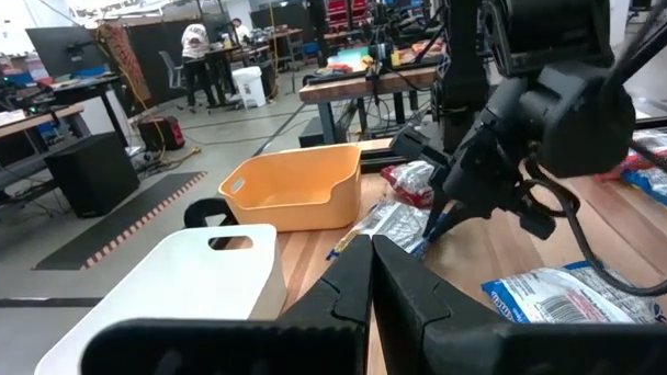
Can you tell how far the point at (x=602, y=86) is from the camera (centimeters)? 21.5cm or so.
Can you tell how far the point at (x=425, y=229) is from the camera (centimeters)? 41.4cm or so.
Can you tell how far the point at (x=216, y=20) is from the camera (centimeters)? 530.5cm or so.
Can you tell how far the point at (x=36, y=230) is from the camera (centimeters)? 293.1cm or so.
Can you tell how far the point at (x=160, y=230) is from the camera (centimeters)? 253.4cm or so.
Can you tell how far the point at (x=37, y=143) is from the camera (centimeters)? 312.6cm or so.
